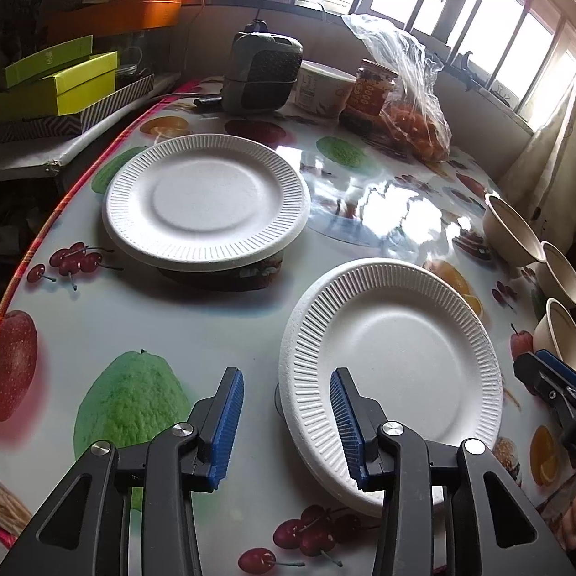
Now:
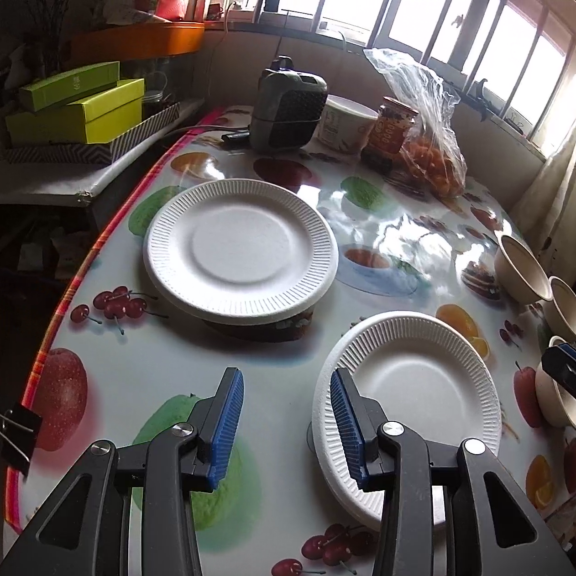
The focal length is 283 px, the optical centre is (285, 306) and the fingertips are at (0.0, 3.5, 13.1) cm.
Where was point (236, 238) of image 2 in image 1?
[200, 188]
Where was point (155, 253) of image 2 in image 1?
[113, 206]
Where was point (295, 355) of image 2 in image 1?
[260, 305]
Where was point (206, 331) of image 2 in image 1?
[162, 282]
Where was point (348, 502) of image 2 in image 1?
[327, 477]
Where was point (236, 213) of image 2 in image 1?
[201, 166]
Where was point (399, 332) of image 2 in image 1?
[381, 281]
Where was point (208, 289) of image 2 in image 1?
[167, 238]
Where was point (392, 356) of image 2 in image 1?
[374, 306]
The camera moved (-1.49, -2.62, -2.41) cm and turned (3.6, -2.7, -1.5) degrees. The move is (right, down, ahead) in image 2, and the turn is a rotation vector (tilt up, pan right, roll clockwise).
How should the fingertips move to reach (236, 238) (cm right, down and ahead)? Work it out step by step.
Same point in image 1: (200, 188)
Lens distortion: too large to triangulate
Estimated depth ≈ 25.7 cm
Right of the camera ≈ -4.6 cm
Down from the camera ≈ -6.4 cm
Offset = (right, down, depth) − fingertips = (-4.6, -6.4, 25.7) − (0.0, 3.5, 13.1) = (-4.6, -9.9, 12.6) cm
Would closing now pinch that exact spot? no
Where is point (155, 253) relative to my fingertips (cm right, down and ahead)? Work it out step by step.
Same point in image 1: (113, 206)
Lens distortion: too large to triangulate
Estimated depth ≈ 22.0 cm
Right of the camera ≈ -11.1 cm
Down from the camera ≈ -4.5 cm
Offset = (right, down, depth) − fingertips = (-11.1, -4.5, 22.0) − (0.0, 3.5, 13.1) = (-11.1, -8.0, 8.9) cm
Would closing now pinch that exact spot? no
